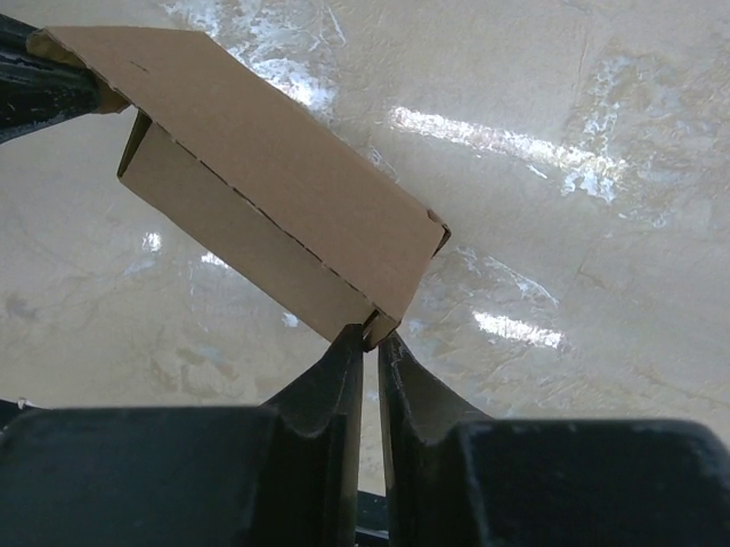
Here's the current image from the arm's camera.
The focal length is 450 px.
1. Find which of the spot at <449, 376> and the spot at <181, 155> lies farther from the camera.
The spot at <449, 376>.
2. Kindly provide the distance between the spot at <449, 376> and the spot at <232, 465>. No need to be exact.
About 250 mm.
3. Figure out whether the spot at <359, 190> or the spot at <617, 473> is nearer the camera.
The spot at <617, 473>.
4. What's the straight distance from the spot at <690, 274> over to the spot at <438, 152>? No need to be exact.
About 160 mm.
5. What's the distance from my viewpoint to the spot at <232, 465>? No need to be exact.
About 40 mm.
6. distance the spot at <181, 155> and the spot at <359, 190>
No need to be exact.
About 67 mm.
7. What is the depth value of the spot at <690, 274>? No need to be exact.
About 253 mm.
